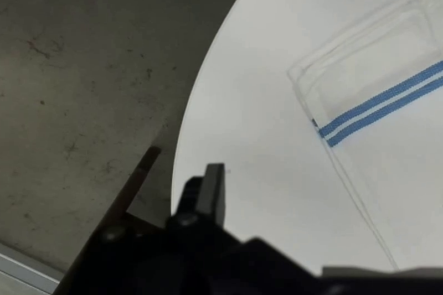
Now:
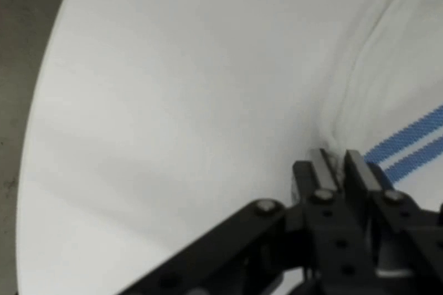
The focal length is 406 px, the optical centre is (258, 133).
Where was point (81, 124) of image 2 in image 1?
[221, 97]
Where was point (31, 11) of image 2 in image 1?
[95, 4]
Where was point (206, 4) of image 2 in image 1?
[292, 38]
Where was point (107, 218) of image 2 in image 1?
[229, 148]
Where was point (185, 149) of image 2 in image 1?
[274, 111]
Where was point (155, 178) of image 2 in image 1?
[257, 126]
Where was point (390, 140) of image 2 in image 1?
[382, 110]
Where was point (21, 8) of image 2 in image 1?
[87, 1]
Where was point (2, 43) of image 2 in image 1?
[70, 30]
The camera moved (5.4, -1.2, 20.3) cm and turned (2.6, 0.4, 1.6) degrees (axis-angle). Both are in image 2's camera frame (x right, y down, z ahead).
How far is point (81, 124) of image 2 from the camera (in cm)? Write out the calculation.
Same point in image 1: (221, 97)
Lens distortion: small
With the camera's turn undone = (221, 97) rotated by (-2.6, -0.4, -1.6) degrees = (218, 117)
Shift in x = 218 - 81 = 137 px
Pixels from centre = 218 - 258 = -40 px
Depth = (focal length × move right - pixels from centre × move ahead) / shift = (406 × 5.4 - (-40) × 20.3) / 137 = (2192.4 - (-812)) / 137 = 3004.4 / 137 = 21.9 cm
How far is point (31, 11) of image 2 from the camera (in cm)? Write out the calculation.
Same point in image 1: (95, 4)
Lens distortion: small
With the camera's turn undone = (95, 4) rotated by (-2.6, -0.4, -1.6) degrees = (91, 28)
Shift in x = 91 - 31 = 60 px
Pixels from centre = 91 - 258 = -167 px
Depth = (focal length × move right - pixels from centre × move ahead) / shift = (406 × 5.4 - (-167) × 20.3) / 60 = (2192.4 - (-3390.1)) / 60 = 5582.5 / 60 = 93.0 cm
